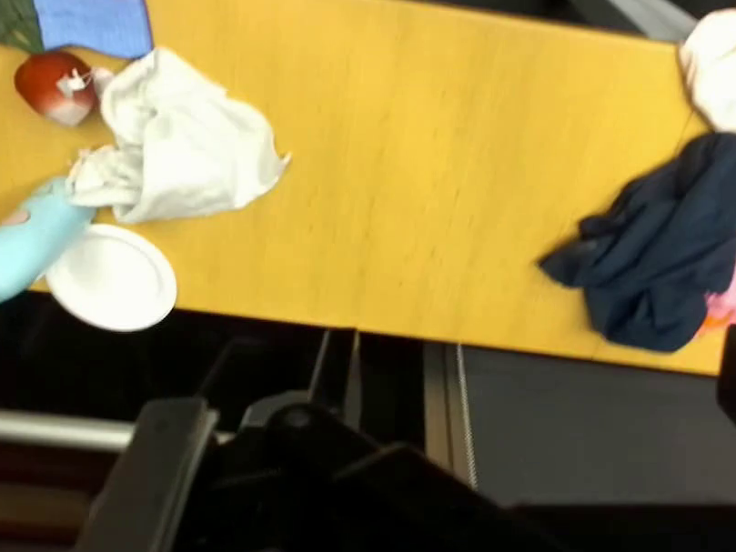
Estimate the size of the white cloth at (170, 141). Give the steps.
True size ≈ 19.5 cm
Edges: (109, 126), (283, 170)
Apparent size = √((283 − 109)² + (170 − 126)²) = 179 px
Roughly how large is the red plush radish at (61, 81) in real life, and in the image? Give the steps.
True size ≈ 7.1 cm
Edges: (34, 109), (82, 61)
Apparent size = √((82 − 34)² + (109 − 61)²) = 68 px
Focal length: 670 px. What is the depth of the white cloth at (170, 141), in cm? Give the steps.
Depth = focal length × true size ÷ apparent size = 670 × 19.5 ÷ 179 = 73.0 cm
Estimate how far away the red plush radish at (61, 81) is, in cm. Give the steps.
Depth = focal length × true size ÷ apparent size = 670 × 7.1 ÷ 68 = 70.0 cm
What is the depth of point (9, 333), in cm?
110.1
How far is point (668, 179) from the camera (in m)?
0.779
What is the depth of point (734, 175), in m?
0.728
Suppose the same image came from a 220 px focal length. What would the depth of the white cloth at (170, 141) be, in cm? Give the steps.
Depth = focal length × true size ÷ apparent size = 220 × 19.5 ÷ 179 = 24.0 cm
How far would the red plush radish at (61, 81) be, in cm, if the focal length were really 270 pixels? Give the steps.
Depth = focal length × true size ÷ apparent size = 270 × 7.1 ÷ 68 = 28.2 cm
